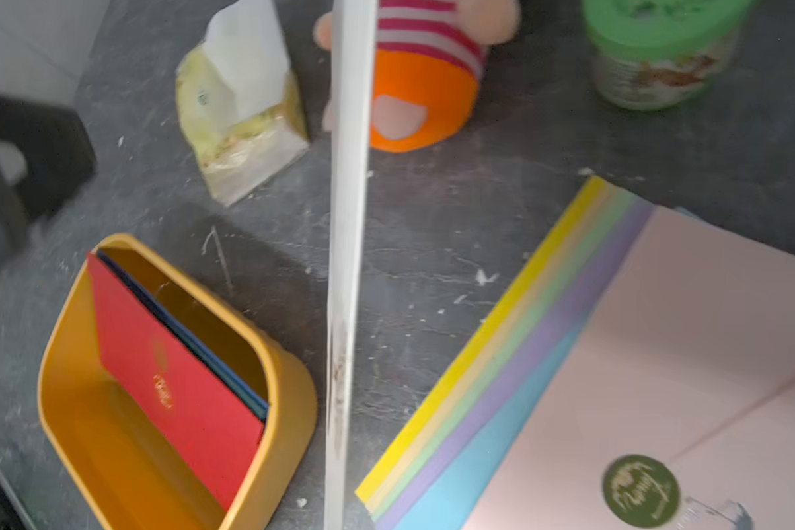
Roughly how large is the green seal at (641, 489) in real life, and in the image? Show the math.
Physical size ≈ 3.1 cm
Edge pixels: (625, 522), (656, 461)
Apparent size = √((656 - 625)² + (522 - 461)²) = 68 px
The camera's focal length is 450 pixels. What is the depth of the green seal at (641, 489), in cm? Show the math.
Depth = focal length × physical size / apparent size = 450 × 3.1 / 68 = 20.5 cm
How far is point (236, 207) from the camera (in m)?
0.381
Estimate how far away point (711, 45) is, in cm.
19.4
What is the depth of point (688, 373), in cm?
20.8
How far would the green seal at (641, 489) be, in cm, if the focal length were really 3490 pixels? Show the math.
Depth = focal length × physical size / apparent size = 3490 × 3.1 / 68 = 159.1 cm
